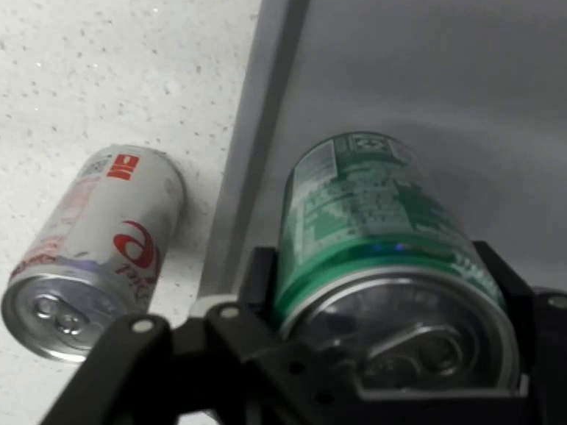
Is it the case that the green can at (x=363, y=197) is closer to the camera than pixel (x=366, y=301)?
=> no
What is the true 3D distance from the green can at (x=363, y=197) to the tray at (x=529, y=68)?
=> 0.149 m
When you look at this picture and think about how far things are from the camera, which would you say is nearer, pixel (x=510, y=288) or pixel (x=446, y=406)?
=> pixel (x=446, y=406)
Given 0.4 m, is the tray at (x=529, y=68) nearer the camera than that?
=> yes
